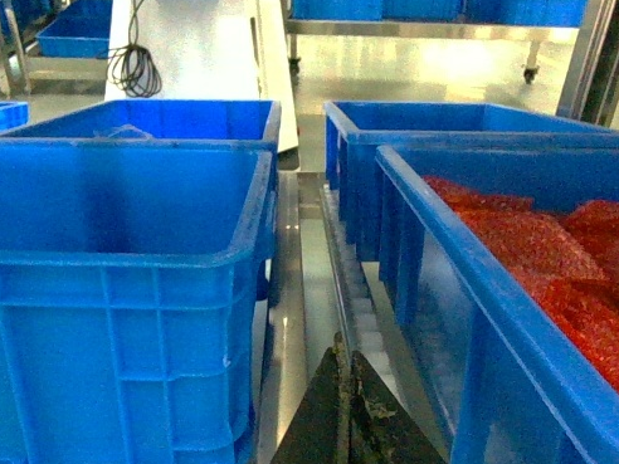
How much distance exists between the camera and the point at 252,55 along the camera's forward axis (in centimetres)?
126.0

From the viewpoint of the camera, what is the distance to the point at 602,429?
0.159 metres

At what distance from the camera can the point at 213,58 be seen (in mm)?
1254

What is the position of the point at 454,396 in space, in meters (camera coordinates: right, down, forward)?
(0.100, 0.115, 0.351)

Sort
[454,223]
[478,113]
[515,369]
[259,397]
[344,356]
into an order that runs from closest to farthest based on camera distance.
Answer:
[344,356], [515,369], [454,223], [259,397], [478,113]

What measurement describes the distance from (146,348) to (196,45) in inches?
43.84

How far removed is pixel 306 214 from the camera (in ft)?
3.002

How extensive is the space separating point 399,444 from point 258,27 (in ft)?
4.434

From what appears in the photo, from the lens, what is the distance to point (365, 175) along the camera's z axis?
2.038ft

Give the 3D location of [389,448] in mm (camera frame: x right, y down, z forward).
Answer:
(12, 32, 74)

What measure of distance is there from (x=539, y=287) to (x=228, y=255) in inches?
9.69

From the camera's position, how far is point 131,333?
10.93 inches

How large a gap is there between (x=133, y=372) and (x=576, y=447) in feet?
0.742

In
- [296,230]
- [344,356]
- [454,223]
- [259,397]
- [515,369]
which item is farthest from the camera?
[296,230]

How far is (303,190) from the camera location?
3.297 ft

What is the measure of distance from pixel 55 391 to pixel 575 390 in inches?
10.73

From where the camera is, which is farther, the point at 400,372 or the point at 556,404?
the point at 400,372

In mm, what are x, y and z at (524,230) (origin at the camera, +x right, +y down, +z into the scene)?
(207, -1, 497)

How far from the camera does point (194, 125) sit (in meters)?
1.006

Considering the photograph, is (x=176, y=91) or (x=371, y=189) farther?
(x=176, y=91)

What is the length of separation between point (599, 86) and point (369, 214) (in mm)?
487

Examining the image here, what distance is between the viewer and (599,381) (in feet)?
0.589

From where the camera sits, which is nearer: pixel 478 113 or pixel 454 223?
pixel 454 223
